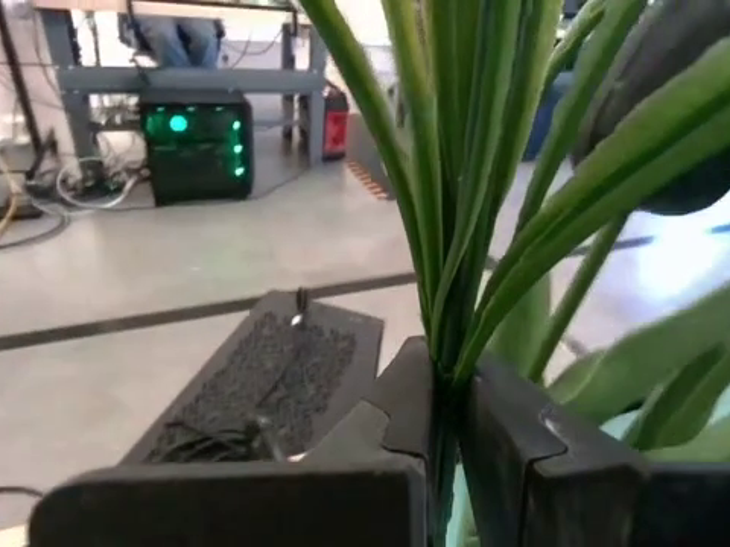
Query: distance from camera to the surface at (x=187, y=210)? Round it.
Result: 2.5 metres
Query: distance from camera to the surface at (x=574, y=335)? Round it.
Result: 1.9 metres
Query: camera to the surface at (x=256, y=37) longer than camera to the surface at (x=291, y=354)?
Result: Yes
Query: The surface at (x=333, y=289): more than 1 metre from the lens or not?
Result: Yes
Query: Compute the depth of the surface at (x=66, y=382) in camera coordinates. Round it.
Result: 1.6 metres
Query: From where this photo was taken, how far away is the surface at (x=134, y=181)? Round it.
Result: 2.7 metres
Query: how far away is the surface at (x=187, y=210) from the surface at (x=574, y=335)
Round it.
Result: 1.9 metres
